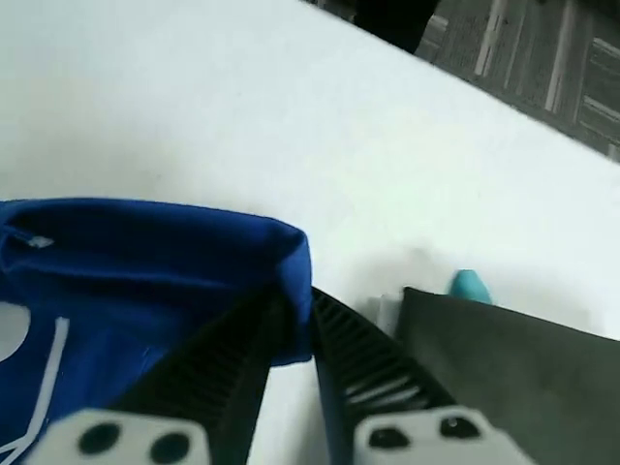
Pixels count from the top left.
Distance from camera: which is greater, the folded dark shirt at [505, 339] or point [75, 449]? the folded dark shirt at [505, 339]
what is distance of point [45, 140] to the camera
Measure in centimeters. about 21.0 cm
Along the viewing direction, how far away is point [589, 46]? Measure in centimeters. about 126.9 cm
Let me know the depth of point [298, 225]. Measure in centimeters. about 23.2 cm
depth of point [495, 148]
Measure in centimeters. about 27.3 cm
Quick sanity check: point [603, 212] more than 45 cm out from the camera? no
